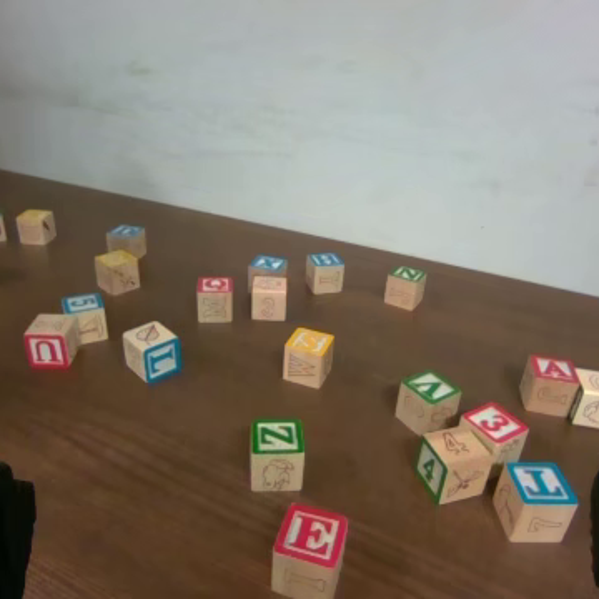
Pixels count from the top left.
**Question:** How far is the cube at column 536, row 501 from me, looking through this camera?
**Answer:** 0.283m

**Question:** How wide is the cube at column 536, row 501, so I know how far to open the claw?
**Answer:** 0.043m

